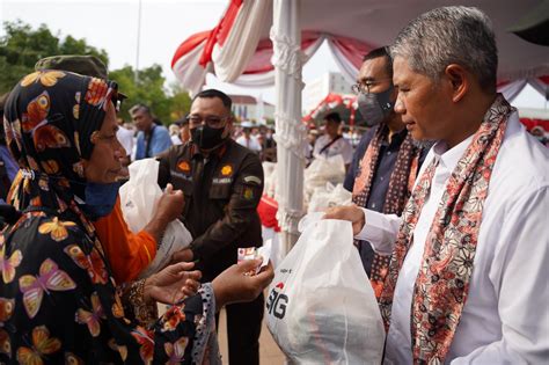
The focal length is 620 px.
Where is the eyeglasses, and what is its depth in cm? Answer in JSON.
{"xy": [205, 119], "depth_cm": 211.8}
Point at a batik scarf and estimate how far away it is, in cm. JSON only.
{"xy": [392, 195], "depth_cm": 187.0}
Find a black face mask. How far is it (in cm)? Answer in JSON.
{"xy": [375, 106], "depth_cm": 200.6}
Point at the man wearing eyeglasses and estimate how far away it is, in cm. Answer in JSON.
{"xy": [381, 154], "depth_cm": 200.9}
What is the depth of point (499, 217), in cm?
122.9
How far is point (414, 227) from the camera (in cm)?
144.3
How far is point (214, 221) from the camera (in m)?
2.122
